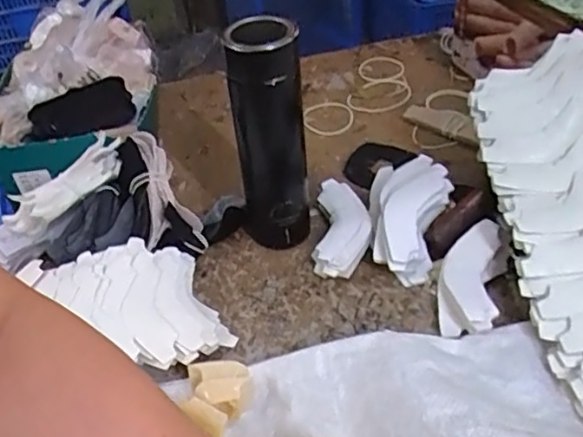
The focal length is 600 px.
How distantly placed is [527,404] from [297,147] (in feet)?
0.962

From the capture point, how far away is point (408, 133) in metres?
0.759

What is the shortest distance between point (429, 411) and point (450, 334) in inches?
3.56

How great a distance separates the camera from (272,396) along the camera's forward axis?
484 millimetres

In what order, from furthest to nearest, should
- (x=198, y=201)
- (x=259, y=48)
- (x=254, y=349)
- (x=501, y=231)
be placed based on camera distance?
1. (x=198, y=201)
2. (x=501, y=231)
3. (x=254, y=349)
4. (x=259, y=48)

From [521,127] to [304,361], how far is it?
31.7 centimetres

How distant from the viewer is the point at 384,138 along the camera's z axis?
2.524 ft

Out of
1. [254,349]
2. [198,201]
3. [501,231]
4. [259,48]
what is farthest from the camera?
[198,201]

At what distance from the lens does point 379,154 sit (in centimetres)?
73.9

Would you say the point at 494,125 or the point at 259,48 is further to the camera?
the point at 494,125

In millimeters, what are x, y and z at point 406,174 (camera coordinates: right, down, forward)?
(120, -46, 637)

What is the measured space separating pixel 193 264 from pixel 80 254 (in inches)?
4.30

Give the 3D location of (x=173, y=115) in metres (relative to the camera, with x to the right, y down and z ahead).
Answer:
(-0.164, -0.143, 0.820)

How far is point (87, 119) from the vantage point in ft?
2.084

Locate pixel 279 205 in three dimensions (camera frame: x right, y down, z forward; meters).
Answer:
(-0.012, -0.012, 0.585)

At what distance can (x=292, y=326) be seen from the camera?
21.53 inches

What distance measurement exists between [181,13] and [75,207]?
1953mm

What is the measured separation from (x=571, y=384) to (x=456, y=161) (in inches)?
12.19

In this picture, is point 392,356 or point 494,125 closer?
point 392,356

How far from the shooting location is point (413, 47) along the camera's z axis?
893 millimetres

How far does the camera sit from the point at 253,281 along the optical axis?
0.591 metres

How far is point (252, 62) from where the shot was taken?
0.483 meters

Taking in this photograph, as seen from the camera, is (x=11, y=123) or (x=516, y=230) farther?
(x=11, y=123)
